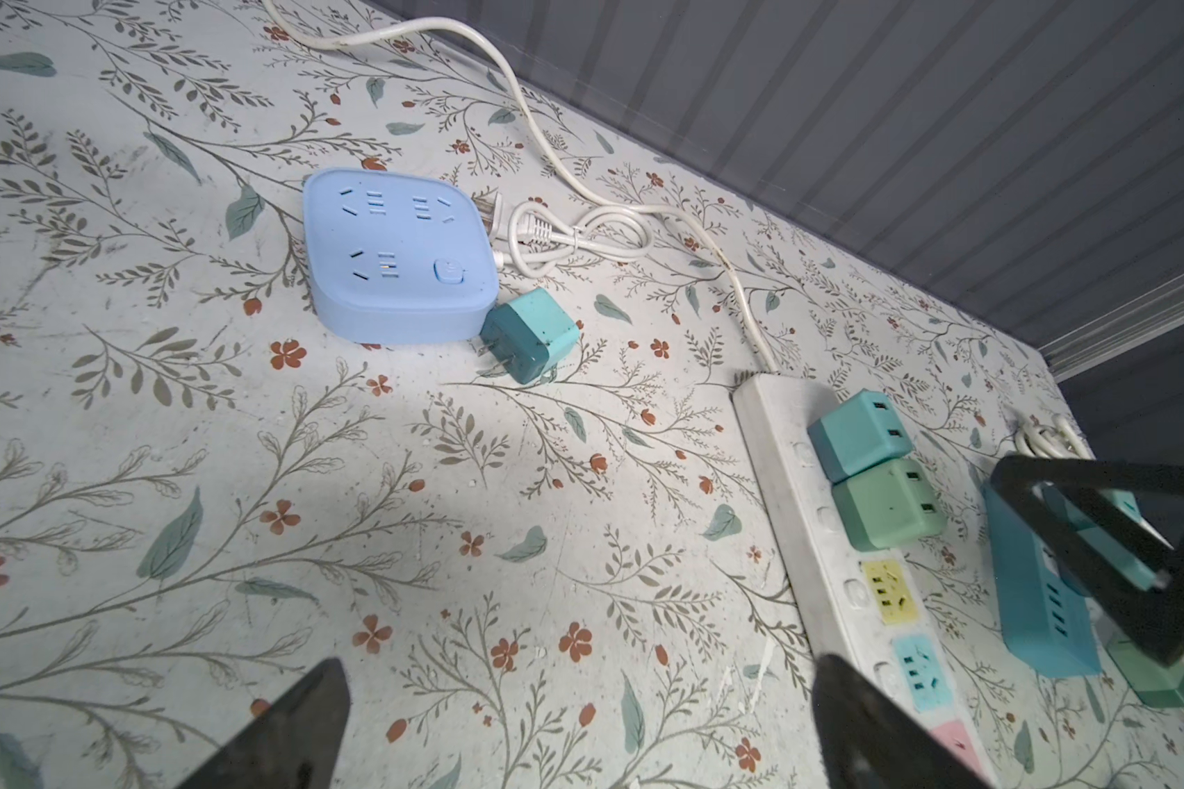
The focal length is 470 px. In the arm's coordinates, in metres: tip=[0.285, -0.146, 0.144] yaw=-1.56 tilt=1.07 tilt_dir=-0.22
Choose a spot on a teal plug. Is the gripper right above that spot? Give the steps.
Teal plug: pixel (530, 334)
Spot straight below the gripper: (455, 711)
Gap right in the image ≈ 0.014 m
Gap up in the image ≈ 0.174 m
Image right, in the arm's axes = (cos(yaw), sin(yaw)) = (cos(-1.56), sin(-1.56)) = (0.011, -1.000)
Image up, in the arm's axes = (-sin(yaw), cos(yaw)) = (1.000, 0.011)
Move = gap right × image right + gap up × image up = 0.014 × (0.011, -1.000) + 0.174 × (1.000, 0.011) = (0.174, -0.012) m
Target = tip + move = (0.285, -0.146) + (0.174, -0.012) = (0.459, -0.158) m
Distance to move = √(0.174² + (-0.012)²) = 0.174 m
Lined up (within 0.02 m)? 0.174 ≥ 0.02, so no
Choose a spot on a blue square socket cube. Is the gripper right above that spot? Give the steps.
Blue square socket cube: pixel (859, 435)
Spot straight below the gripper: (455, 711)
Gap right in the image ≈ 0.216 m
Gap up in the image ≈ 0.136 m
Image right, in the arm's axes = (cos(yaw), sin(yaw)) = (cos(-1.56), sin(-1.56)) = (0.011, -1.000)
Image up, in the arm's axes = (-sin(yaw), cos(yaw)) = (1.000, 0.011)
Move = gap right × image right + gap up × image up = 0.216 × (0.011, -1.000) + 0.136 × (1.000, 0.011) = (0.138, -0.215) m
Target = tip + move = (0.285, -0.146) + (0.138, -0.215) = (0.423, -0.361) m
Distance to move = √(0.138² + (-0.215)²) = 0.255 m
Lined up (within 0.02 m)? 0.255 ≥ 0.02, so no
